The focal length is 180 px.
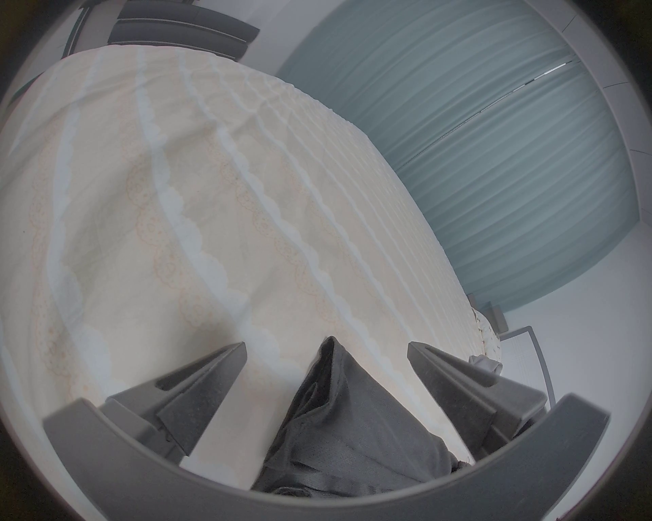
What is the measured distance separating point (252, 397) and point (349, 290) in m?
0.131

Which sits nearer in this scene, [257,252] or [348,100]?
[257,252]

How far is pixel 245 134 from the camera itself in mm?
174

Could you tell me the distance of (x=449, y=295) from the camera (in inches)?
22.97

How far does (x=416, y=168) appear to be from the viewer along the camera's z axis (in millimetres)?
1217

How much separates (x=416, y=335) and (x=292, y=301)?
0.741ft

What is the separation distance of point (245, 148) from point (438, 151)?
1.516 metres

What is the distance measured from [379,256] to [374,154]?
76.6 cm

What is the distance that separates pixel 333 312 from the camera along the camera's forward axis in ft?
0.507

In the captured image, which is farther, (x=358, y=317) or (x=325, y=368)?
(x=358, y=317)

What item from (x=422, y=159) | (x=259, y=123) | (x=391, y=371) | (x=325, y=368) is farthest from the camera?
(x=422, y=159)

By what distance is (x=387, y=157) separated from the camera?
1.283 metres

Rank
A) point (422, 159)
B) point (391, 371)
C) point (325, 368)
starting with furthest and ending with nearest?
point (422, 159), point (391, 371), point (325, 368)

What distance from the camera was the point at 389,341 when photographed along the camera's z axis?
0.193 metres

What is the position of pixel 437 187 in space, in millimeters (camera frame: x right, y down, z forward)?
(895, -582, 1204)

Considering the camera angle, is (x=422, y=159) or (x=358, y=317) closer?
(x=358, y=317)

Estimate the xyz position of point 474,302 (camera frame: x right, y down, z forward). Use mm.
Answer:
(1399, 395, 1321)

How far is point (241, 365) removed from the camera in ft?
0.277

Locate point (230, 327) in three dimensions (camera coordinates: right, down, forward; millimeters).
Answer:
(-56, 39, 92)

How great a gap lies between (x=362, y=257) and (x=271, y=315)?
14.9 cm

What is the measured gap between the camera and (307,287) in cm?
14.6

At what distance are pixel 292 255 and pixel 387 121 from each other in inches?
62.78

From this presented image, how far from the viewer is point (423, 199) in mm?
1293
